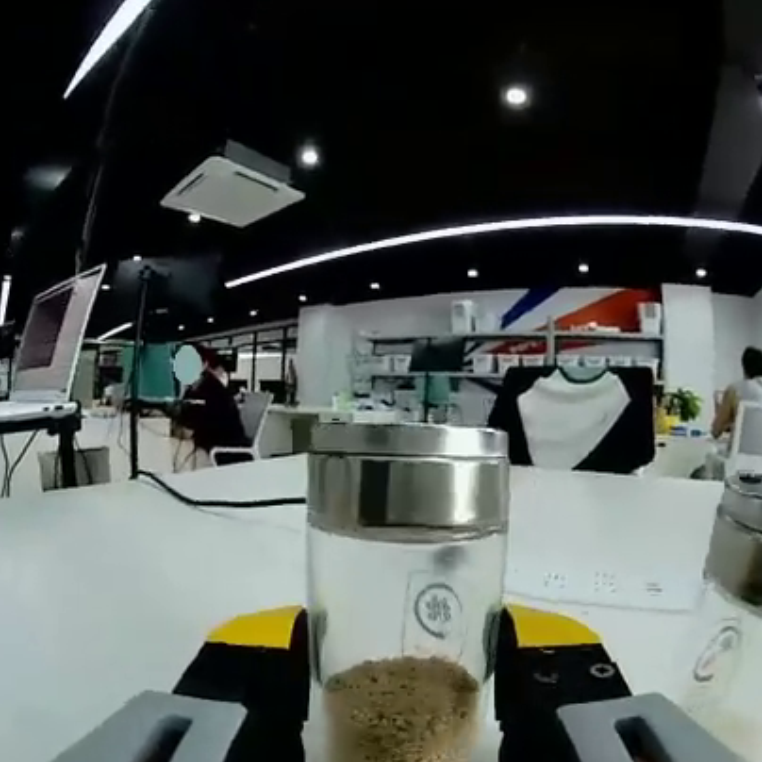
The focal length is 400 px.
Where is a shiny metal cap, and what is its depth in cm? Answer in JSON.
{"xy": [376, 474], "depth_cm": 8.5}
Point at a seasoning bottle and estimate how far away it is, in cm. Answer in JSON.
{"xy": [404, 498], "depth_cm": 8.4}
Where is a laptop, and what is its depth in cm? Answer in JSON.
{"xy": [78, 291], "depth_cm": 49.8}
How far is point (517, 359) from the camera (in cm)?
485.6
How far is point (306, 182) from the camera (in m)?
3.04
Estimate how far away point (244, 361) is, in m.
5.38
